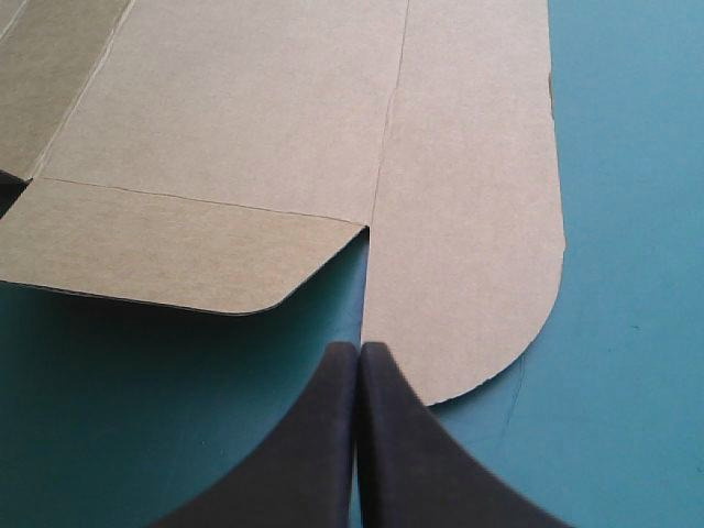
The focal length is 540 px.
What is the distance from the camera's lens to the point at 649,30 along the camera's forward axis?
337mm

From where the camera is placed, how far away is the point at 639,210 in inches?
10.71

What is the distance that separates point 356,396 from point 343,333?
0.491 ft

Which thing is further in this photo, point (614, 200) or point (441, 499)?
point (614, 200)

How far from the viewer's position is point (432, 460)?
0.075 m

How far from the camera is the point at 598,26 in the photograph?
1.117 feet

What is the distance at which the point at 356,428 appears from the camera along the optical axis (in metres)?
0.100

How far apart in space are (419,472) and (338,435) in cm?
1.5

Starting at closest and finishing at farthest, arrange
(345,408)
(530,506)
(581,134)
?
(530,506), (345,408), (581,134)

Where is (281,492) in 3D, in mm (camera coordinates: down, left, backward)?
(31, 8, -66)

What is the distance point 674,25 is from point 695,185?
0.402 feet

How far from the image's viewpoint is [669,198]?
0.275m

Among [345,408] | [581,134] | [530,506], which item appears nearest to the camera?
[530,506]

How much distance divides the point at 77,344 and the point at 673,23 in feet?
1.253

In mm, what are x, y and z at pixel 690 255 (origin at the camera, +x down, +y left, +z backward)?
(8, -160, -259)

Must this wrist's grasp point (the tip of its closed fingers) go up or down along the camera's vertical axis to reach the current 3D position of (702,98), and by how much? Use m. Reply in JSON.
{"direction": "up", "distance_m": 0.111}

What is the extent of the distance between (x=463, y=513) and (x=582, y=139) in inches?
10.73

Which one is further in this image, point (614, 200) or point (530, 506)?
point (614, 200)

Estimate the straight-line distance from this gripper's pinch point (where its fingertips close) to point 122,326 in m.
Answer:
0.170

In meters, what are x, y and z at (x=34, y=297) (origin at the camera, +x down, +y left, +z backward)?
(0.029, 0.153, -0.265)

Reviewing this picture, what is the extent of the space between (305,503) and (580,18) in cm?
36.1

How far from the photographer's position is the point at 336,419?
86mm

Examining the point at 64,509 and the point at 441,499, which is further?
the point at 64,509

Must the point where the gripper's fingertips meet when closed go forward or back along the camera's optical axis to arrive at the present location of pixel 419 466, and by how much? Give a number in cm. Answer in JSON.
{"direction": "back", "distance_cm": 4.9}

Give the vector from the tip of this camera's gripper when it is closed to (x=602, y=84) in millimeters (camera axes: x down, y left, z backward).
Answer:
(-121, -143, -193)

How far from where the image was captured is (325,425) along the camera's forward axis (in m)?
0.084

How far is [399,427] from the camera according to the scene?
3.30 inches
